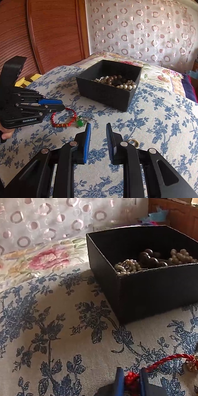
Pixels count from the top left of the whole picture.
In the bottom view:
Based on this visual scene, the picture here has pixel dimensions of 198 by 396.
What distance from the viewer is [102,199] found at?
69.69 inches

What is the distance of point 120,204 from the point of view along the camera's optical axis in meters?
1.84

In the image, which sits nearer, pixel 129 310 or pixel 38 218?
pixel 129 310

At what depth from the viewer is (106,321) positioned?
0.548 feet

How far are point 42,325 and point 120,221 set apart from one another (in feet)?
6.78

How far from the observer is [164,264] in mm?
172

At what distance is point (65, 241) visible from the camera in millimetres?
1204

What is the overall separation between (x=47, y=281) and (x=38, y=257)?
936mm

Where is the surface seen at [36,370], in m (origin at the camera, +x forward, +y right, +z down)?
(0.134, -0.059, 0.062)

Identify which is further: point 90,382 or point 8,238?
point 8,238

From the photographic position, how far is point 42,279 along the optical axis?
0.25 meters

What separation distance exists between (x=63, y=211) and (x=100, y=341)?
1.95m

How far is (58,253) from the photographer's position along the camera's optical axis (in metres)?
1.07

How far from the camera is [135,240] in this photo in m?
0.23

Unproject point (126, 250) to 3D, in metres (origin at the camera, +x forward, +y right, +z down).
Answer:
(0.239, 0.038, -0.070)

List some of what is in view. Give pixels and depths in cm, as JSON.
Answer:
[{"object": "black box", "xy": [159, 290], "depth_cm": 14.3}, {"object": "flowered pillow", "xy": [36, 260], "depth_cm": 104.3}, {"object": "blue-flowered bedspread", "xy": [23, 336], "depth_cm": 16.8}]

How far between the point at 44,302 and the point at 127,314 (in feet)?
0.36

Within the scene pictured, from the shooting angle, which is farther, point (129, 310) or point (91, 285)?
point (91, 285)
